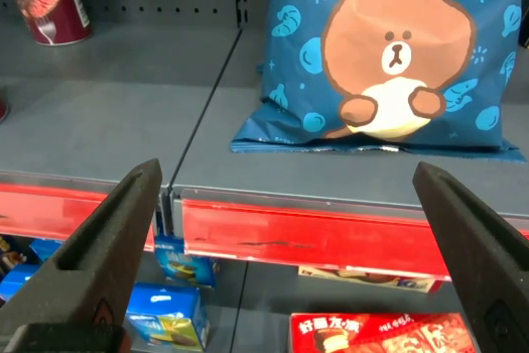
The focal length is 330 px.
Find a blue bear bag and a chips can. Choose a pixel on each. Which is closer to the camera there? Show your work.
Blue bear bag: pixel (387, 70), depth ≈ 19.9 cm
Chips can: pixel (56, 18), depth ≈ 35.5 cm
Depths: 19.9 < 35.5
Closer to the camera: blue bear bag
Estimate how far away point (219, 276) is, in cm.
61.9
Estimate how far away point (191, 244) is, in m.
0.230
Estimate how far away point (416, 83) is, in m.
0.202
